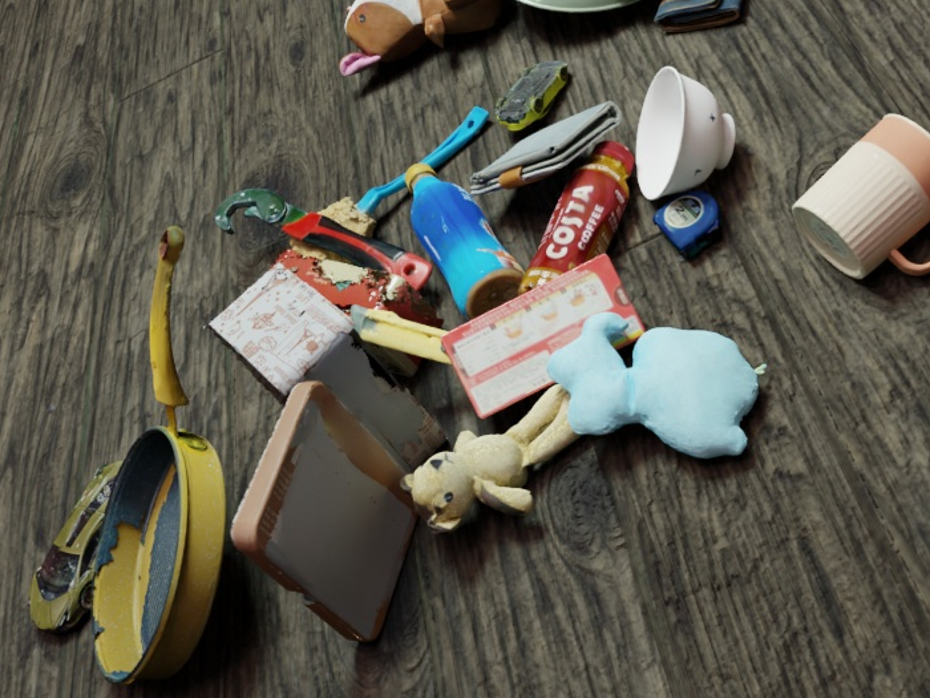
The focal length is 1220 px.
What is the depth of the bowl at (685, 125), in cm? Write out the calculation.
Edge pixels: (671, 66), (671, 195)
Actual size ≈ 11.5 cm
Size in the image = 195 − 66 = 129 px
Distance = focal length × actual size ÷ size in the image = 1220 × 11.5 ÷ 129 = 108.8 cm
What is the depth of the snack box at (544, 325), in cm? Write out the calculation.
Edge pixels: (457, 378), (627, 291)
Actual size ≈ 15.5 cm
Size in the image = √((627 − 457)² + (378 − 291)²) = 191 px
Distance = focal length × actual size ÷ size in the image = 1220 × 15.5 ÷ 191 = 99.0 cm
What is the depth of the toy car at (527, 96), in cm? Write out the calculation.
Edge pixels: (563, 61), (504, 127)
Actual size ≈ 9.1 cm
Size in the image = √((563 − 504)² + (127 − 61)²) = 89 px
Distance = focal length × actual size ÷ size in the image = 1220 × 9.1 ÷ 89 = 124.7 cm
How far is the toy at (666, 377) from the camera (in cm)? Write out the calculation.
Edge pixels: (547, 362), (753, 405)
Actual size ≈ 16.1 cm
Size in the image = √((753 − 547)² + (405 − 362)²) = 210 px
Distance = focal length × actual size ÷ size in the image = 1220 × 16.1 ÷ 210 = 93.5 cm
